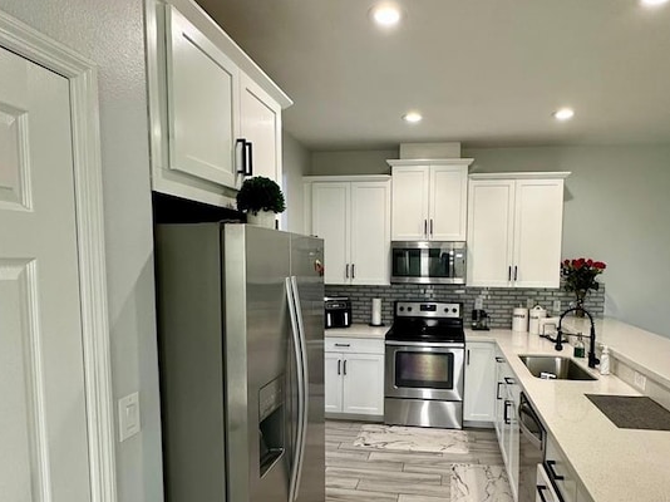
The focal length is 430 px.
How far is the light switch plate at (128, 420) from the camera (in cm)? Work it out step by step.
Edge pixels: (127, 395), (129, 439)
Real size ≈ 12.5 cm
Apparent size = √((129 - 127)² + (439 - 395)²) = 44 px
Depth = focal length · real size / apparent size = 430 · 12.5 / 44 = 122.2 cm
